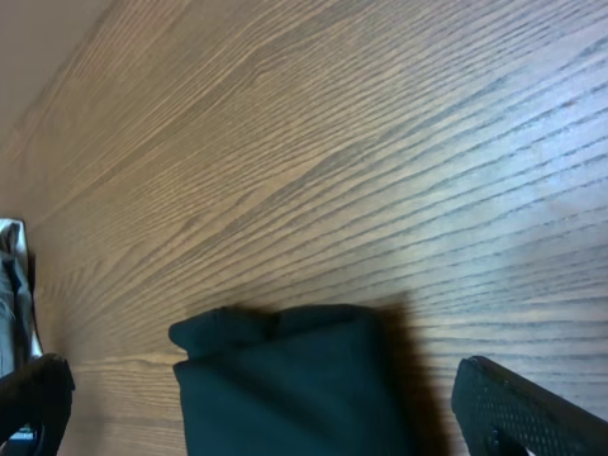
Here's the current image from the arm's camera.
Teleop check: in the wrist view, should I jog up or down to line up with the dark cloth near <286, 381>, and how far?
Down 0.133 meters
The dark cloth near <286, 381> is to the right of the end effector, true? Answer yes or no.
Yes
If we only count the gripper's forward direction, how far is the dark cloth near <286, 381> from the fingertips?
0.130 meters
